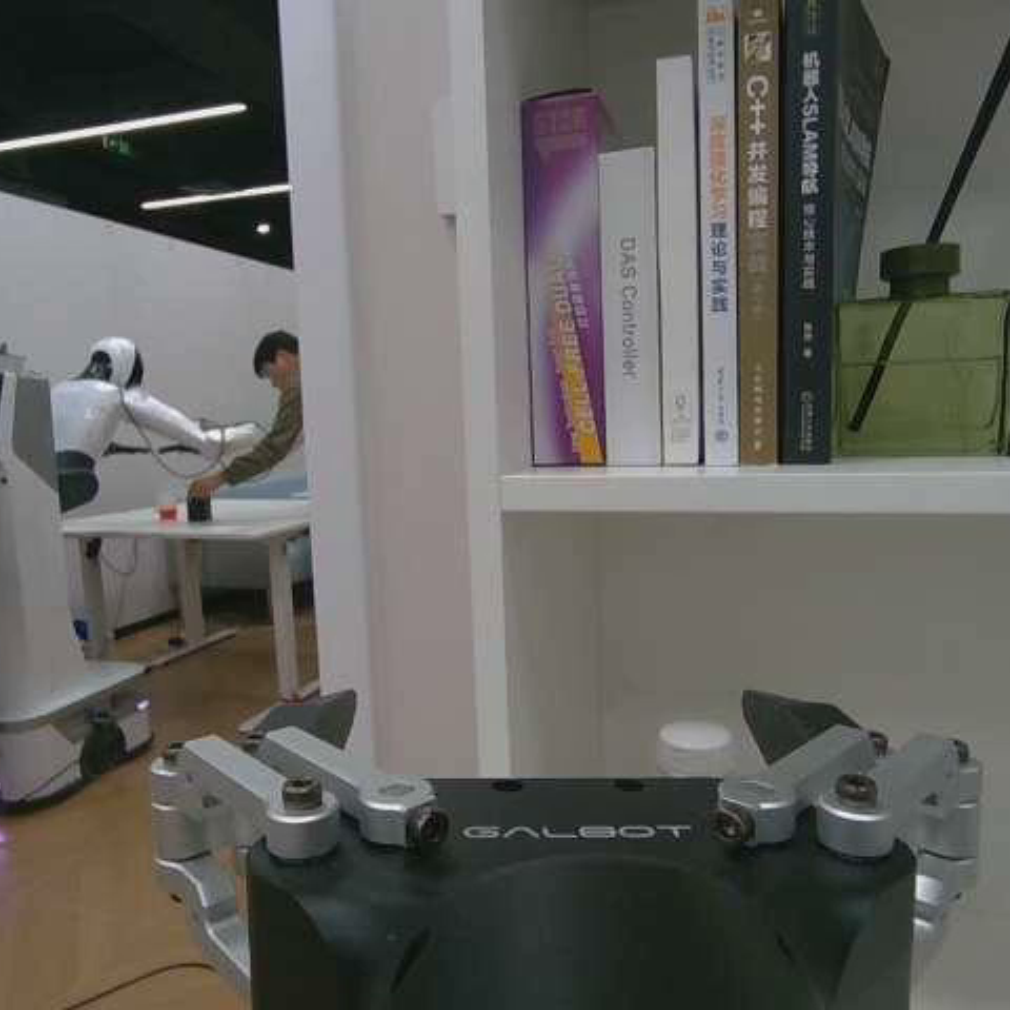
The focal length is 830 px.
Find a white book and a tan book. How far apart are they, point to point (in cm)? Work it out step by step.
White book: at (630, 306), depth ≈ 44.9 cm
Tan book: at (758, 232), depth ≈ 42.0 cm
Difference in the image plane ≈ 6.9 cm
Depth difference = 44.9 - 42.0 = 2.9 cm
Straight-line distance = sqrt(difference in the image plane^2 + depth difference^2) = sqrt(6.9^2 + 2.9^2) = 7.5 cm
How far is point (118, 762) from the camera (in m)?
2.73
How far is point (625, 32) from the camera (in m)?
0.60
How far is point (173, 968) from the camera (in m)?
1.72
